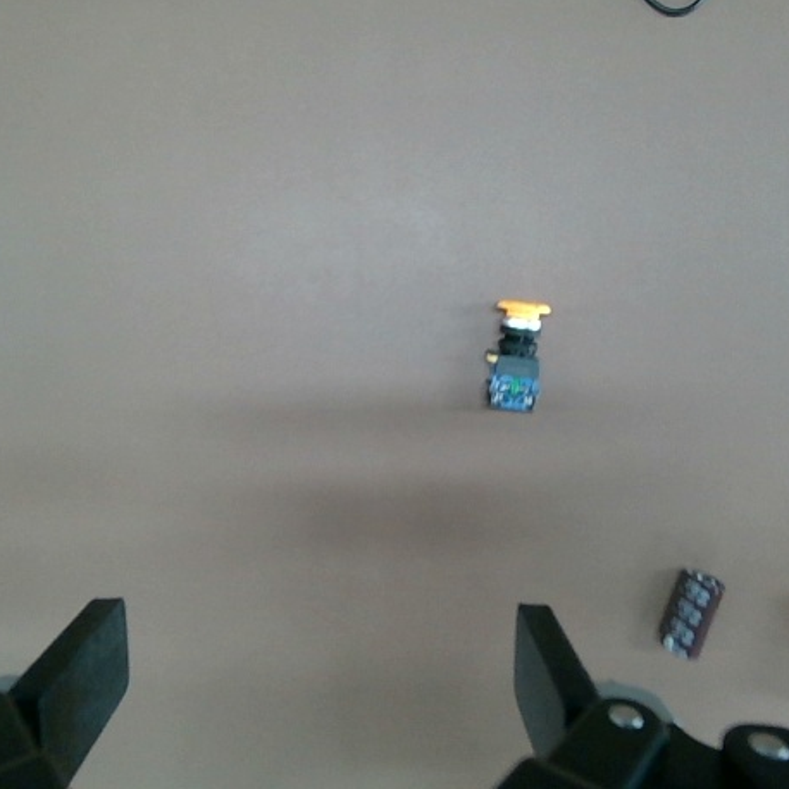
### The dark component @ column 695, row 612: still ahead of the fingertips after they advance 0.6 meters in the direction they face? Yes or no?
No

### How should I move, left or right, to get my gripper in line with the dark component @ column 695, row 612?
Easy: right.

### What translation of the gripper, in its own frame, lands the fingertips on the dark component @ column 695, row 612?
Go 0.259 meters right, 0.156 meters down and 0.319 meters forward.

